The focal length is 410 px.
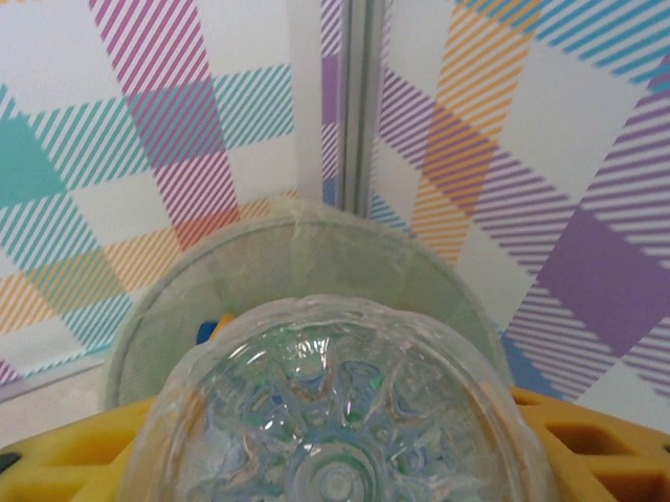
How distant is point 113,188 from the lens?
45.9 centimetres

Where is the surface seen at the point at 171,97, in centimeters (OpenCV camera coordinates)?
(-16.3, -15.9, 42.1)

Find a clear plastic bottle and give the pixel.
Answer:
[335, 418]

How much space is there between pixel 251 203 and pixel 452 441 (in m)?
0.514

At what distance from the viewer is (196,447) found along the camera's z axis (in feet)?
0.255

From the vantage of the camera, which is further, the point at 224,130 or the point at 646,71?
the point at 224,130

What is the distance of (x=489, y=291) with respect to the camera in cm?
42.9

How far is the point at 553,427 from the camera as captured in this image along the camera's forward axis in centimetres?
6.9

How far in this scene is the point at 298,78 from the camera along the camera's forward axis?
0.471 metres

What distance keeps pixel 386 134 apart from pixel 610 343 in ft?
1.062

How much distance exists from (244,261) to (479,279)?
0.248m

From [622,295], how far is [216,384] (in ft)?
1.031

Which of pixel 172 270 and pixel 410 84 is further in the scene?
pixel 410 84

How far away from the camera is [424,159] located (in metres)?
0.454

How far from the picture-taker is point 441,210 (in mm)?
460

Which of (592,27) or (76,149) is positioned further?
(76,149)

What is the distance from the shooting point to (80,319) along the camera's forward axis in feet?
1.837

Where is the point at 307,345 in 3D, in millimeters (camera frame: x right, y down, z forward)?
(-5, 19, 85)
